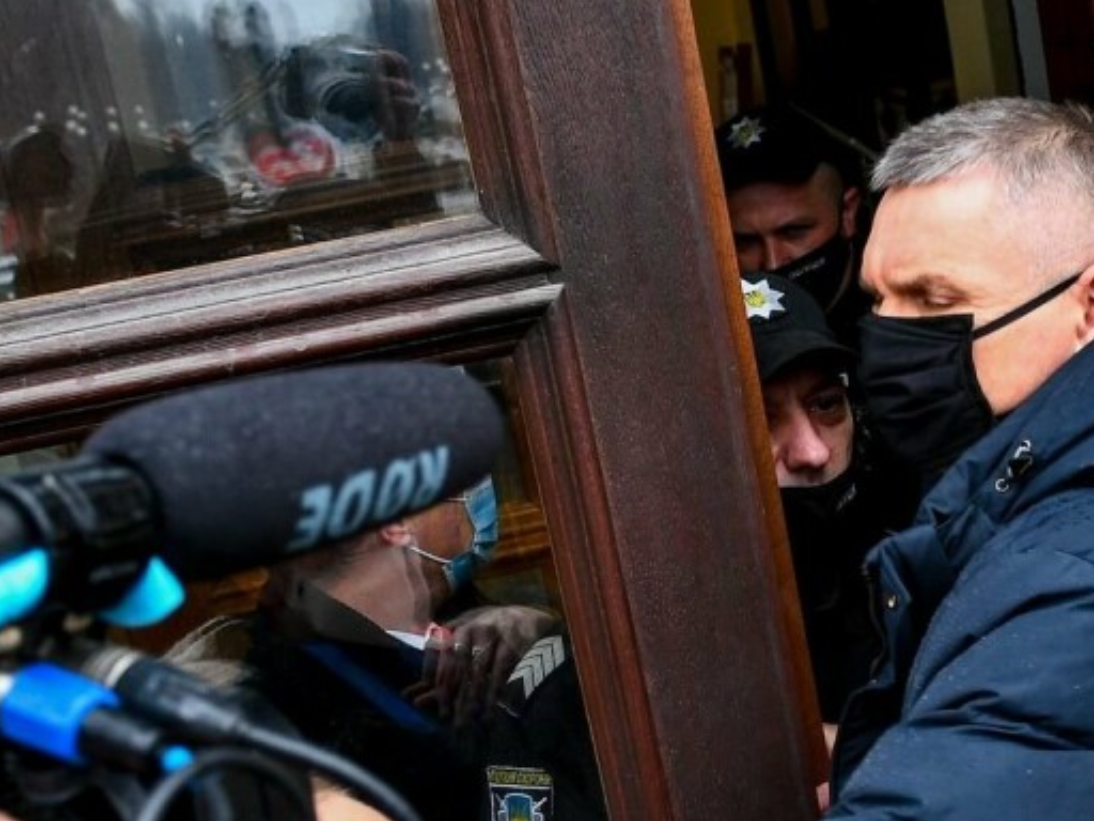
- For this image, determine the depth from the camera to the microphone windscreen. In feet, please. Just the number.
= 3.0
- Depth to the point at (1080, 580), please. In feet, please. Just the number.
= 5.5
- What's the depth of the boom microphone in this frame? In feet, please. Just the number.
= 3.0
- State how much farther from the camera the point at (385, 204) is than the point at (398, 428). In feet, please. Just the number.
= 2.4
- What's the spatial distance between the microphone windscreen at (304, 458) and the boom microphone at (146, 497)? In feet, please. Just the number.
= 0.2
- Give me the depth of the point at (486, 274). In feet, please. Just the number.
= 5.5
